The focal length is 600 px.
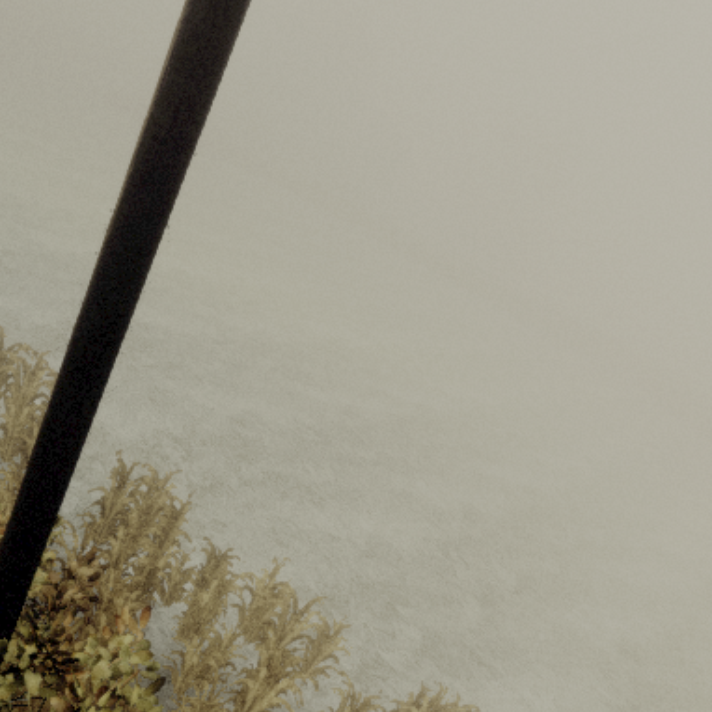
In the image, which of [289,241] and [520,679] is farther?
[289,241]

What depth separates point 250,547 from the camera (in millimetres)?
11422

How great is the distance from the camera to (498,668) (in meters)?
12.0

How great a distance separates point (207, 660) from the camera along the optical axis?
727cm

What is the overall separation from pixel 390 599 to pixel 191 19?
38.5 ft

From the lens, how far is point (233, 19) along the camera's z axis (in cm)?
256

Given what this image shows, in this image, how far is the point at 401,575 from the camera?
13224 mm

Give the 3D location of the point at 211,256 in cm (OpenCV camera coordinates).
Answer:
(-749, -493, 3044)

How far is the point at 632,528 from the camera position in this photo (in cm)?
2385

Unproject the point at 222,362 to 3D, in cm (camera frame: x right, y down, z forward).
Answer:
(-433, 25, 1877)

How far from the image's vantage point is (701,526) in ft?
94.2

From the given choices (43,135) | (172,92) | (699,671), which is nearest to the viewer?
(172,92)

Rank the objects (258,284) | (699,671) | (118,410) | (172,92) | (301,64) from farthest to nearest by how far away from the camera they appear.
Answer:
(301,64) → (258,284) → (699,671) → (118,410) → (172,92)

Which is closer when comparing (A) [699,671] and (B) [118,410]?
(B) [118,410]

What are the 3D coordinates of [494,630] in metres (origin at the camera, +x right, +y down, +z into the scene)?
(3.02, 6.13, 13.13)

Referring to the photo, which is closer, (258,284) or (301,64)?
(258,284)

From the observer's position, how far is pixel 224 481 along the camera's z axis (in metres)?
13.0
